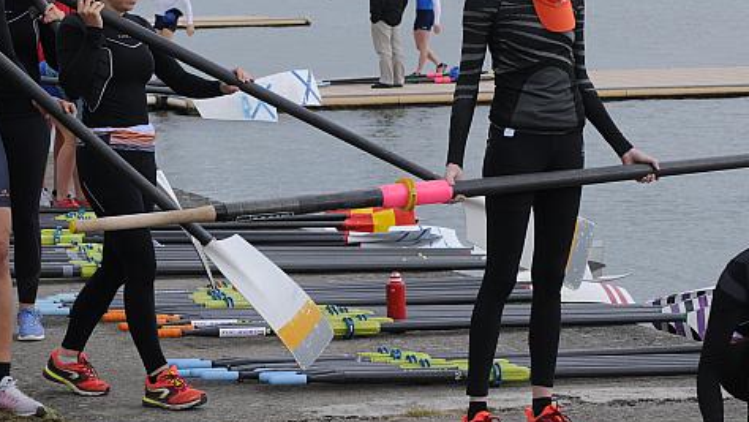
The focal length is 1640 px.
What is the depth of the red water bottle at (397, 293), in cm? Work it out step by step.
Opposite edges: (395, 272), (397, 320)
Physical span ≈ 24.3 cm
Span in the image = sqrt((397 - 395)^2 + (320 - 272)^2) = 48 px
Depth = focal length * physical span / span in the image = 1640 * 24.3 / 48 = 830.2 cm
